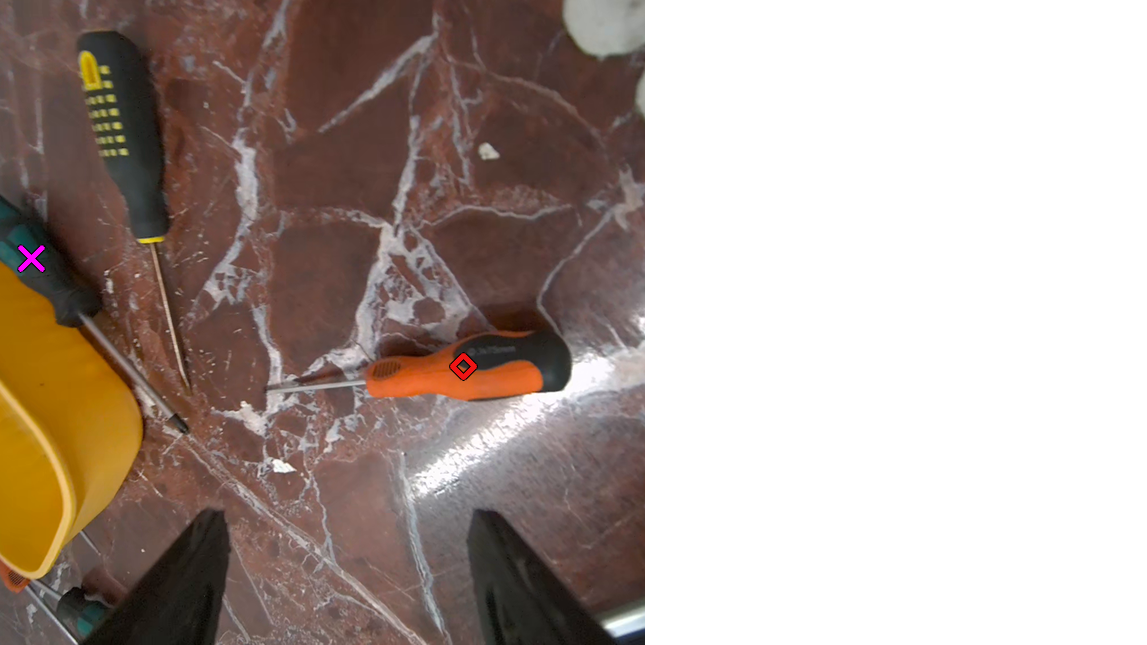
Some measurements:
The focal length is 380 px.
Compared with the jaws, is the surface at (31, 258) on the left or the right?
left
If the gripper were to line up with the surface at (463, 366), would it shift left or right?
right
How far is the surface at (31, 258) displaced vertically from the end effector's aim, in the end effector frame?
up by 0.003 m
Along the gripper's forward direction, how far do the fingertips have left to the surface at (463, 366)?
0.066 m
